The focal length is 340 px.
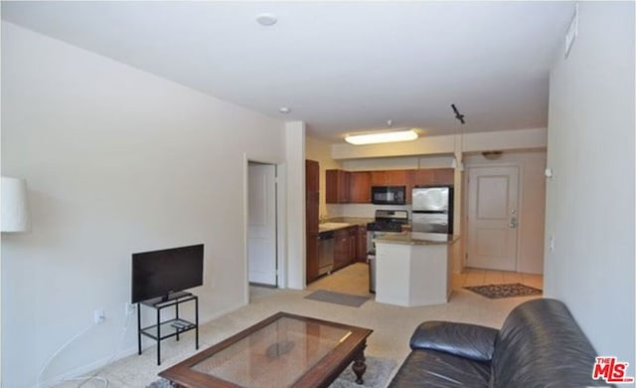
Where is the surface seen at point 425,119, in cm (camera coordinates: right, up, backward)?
(161, 110, -508)

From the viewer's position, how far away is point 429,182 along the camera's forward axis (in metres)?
6.93

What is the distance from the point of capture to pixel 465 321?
399cm

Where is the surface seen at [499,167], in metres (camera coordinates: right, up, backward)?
(3.59, 0.52, -6.75)

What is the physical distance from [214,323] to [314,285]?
204 cm

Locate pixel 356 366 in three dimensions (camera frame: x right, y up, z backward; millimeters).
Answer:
(291, -1310, -2594)

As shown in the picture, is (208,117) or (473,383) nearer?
(473,383)

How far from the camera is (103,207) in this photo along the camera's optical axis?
2920 mm

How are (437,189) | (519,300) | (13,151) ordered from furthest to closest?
(437,189), (519,300), (13,151)

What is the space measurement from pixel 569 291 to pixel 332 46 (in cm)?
231

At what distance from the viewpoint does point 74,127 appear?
272 cm

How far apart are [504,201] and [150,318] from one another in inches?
252

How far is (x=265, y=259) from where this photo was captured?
5.52 meters

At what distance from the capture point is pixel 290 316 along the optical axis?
299 cm

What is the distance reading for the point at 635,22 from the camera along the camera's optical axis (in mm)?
1158

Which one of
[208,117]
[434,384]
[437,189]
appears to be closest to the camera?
[434,384]

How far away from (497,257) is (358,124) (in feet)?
13.2

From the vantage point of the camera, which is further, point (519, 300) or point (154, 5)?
point (519, 300)

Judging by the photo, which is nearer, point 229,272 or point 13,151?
point 13,151

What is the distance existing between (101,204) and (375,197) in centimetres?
559

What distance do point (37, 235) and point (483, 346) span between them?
325 centimetres

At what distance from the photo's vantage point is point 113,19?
2.28m

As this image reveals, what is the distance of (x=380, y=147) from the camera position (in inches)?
269
